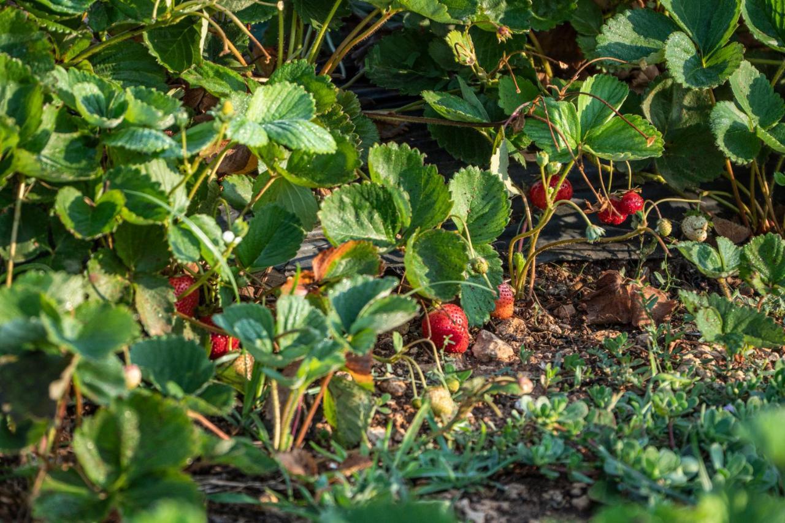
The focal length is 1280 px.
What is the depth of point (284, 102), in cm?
75.0
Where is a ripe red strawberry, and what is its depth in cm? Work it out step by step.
Pixel: (448, 328)
Edge pixels: (433, 310), (465, 351)
Apparent span = √((465 - 433)² + (351 - 310)²) = 52 px
Actual span ≈ 3.2 cm
Depth = focal length × actual span / apparent span = 1280 × 3.2 / 52 = 78.8 cm
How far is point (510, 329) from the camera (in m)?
0.849
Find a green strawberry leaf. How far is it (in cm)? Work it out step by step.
Pixel: (135, 441)
Edge pixels: (77, 456), (191, 425)
Apparent span = √((191 - 77)² + (456 - 425)²) = 118 px
Actual span ≈ 5.6 cm
Depth = focal length × actual span / apparent span = 1280 × 5.6 / 118 = 60.7 cm
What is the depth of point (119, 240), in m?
0.708
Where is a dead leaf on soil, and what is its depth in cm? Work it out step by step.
Pixel: (624, 302)
Edge pixels: (581, 300), (675, 308)
Apparent span = √((675 - 581)² + (308 - 300)²) = 94 px
Actual span ≈ 6.4 cm
Depth = focal length × actual span / apparent span = 1280 × 6.4 / 94 = 87.1 cm
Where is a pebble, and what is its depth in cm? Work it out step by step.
Pixel: (491, 349)
Edge pixels: (475, 341), (514, 357)
Apparent span = √((514 - 475)² + (357 - 341)²) = 42 px
Actual span ≈ 2.7 cm
Depth = focal length × actual span / apparent span = 1280 × 2.7 / 42 = 82.3 cm
